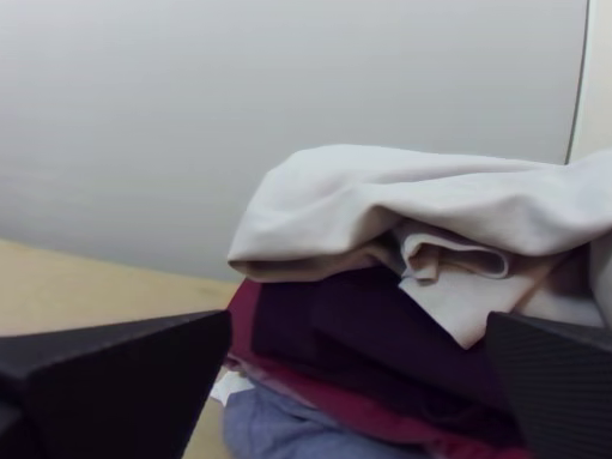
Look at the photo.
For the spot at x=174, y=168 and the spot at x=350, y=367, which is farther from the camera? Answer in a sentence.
The spot at x=174, y=168 sits farther back.
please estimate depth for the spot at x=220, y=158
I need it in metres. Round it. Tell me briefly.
Close to 0.59m.
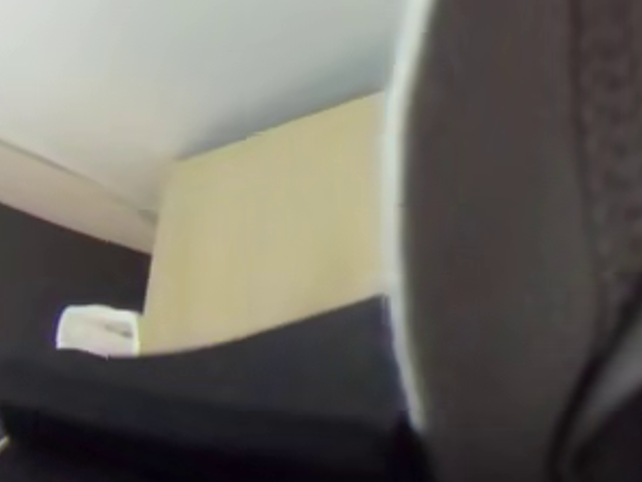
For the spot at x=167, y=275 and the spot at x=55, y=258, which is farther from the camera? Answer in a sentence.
The spot at x=55, y=258 sits farther back.
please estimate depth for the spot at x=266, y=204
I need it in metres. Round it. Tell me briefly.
Close to 0.88m.
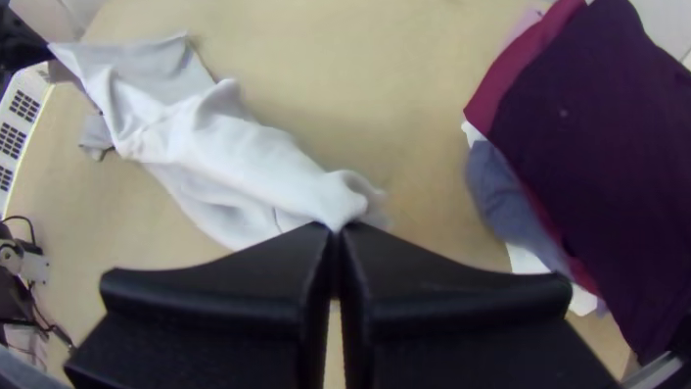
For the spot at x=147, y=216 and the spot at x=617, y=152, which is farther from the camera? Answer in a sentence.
The spot at x=147, y=216 sits farther back.
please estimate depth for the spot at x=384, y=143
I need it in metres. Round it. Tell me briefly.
Close to 0.39m.
